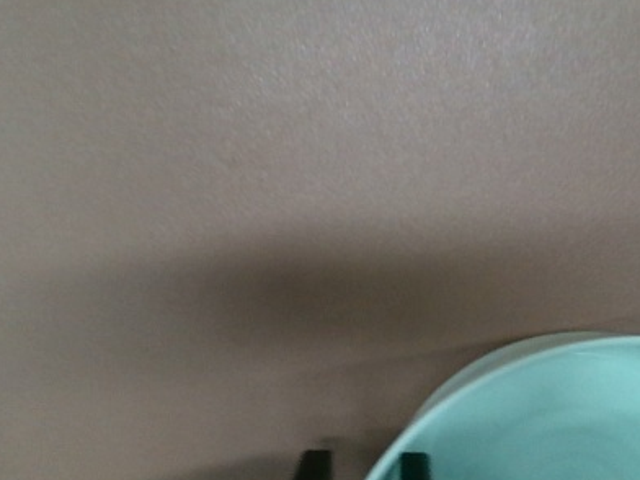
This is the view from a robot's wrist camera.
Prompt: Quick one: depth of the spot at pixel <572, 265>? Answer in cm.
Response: 15.0 cm.

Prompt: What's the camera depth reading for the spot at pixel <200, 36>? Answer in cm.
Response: 15.6 cm.

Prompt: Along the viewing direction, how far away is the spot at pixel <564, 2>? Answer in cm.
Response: 14.2 cm.

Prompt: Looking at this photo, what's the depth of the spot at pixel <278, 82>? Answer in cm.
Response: 15.4 cm.

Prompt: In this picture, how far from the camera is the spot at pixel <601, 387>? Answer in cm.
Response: 15.3 cm.

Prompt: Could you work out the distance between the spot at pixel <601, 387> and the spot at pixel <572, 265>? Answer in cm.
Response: 3.3 cm.

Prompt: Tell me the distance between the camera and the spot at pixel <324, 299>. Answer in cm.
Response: 16.0 cm.

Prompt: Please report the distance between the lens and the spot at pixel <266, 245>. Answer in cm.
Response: 16.0 cm.

